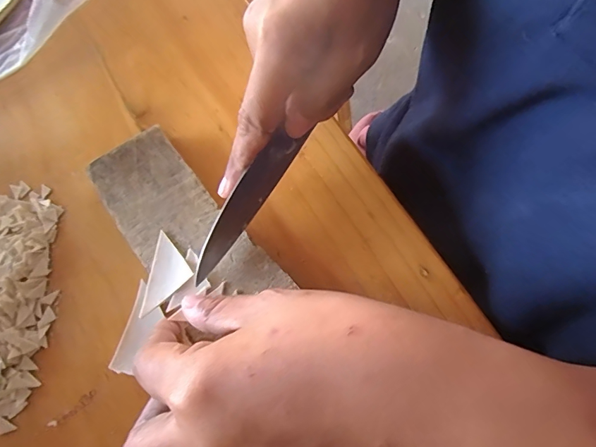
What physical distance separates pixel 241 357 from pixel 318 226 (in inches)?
4.55

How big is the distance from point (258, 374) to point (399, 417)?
0.05 meters

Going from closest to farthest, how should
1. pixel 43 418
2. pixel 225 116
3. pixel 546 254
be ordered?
pixel 546 254
pixel 43 418
pixel 225 116

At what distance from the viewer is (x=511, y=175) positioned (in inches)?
7.84

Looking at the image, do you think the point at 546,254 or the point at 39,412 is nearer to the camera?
the point at 546,254

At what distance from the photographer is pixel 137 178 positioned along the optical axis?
0.25 meters

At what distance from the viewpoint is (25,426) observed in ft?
0.71

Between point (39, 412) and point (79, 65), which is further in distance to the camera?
point (79, 65)

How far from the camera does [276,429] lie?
0.14 meters

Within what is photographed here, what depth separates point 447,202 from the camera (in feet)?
0.83

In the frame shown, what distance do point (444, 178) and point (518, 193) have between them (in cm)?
6.1

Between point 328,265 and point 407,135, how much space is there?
0.11 metres

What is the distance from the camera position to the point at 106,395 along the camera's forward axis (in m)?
0.22

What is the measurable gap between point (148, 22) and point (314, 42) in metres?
0.17

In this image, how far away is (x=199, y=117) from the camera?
0.28 metres

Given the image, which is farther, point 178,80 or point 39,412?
point 178,80

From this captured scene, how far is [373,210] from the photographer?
0.25m

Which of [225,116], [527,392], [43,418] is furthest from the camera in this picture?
[225,116]

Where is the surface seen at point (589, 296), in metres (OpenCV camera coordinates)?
(0.118, 0.030, 0.166)

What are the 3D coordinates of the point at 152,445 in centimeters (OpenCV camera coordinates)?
(-5.5, 8.4, 16.0)

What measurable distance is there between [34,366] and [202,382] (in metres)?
0.14

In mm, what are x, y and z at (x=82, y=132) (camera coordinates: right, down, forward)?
(-139, -59, 274)

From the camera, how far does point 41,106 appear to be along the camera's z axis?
28.8cm
